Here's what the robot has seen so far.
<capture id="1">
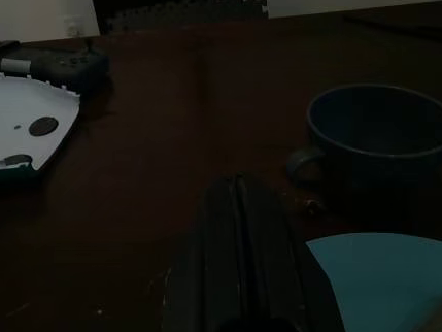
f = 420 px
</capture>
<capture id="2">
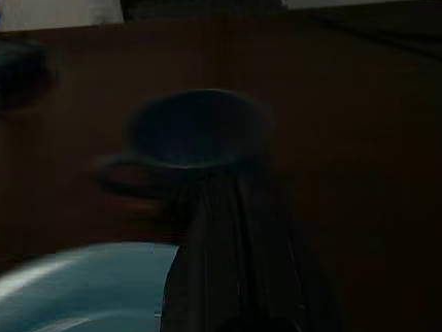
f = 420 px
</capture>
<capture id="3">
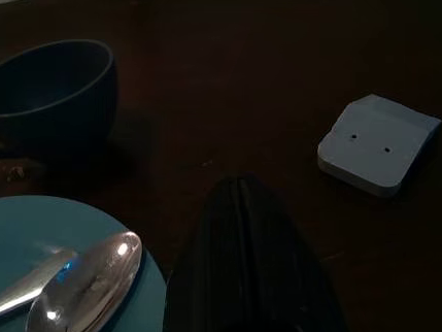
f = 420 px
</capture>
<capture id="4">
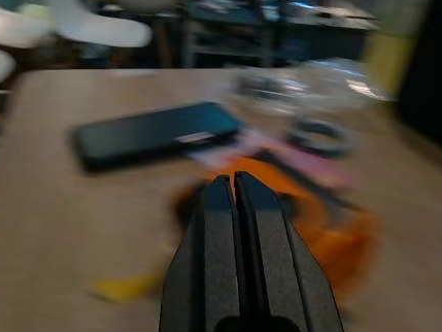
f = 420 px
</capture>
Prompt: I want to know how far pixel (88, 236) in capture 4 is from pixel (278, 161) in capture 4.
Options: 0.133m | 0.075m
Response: 0.133m

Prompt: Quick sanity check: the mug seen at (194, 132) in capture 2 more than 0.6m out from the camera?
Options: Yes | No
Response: No

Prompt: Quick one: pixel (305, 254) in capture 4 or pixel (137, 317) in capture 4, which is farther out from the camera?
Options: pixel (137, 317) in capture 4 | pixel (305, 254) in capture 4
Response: pixel (137, 317) in capture 4

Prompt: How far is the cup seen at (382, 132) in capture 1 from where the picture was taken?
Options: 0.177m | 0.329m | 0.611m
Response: 0.329m

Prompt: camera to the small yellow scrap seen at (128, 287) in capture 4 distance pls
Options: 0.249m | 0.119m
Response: 0.249m

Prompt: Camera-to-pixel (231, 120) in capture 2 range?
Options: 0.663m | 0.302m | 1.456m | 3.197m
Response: 0.302m

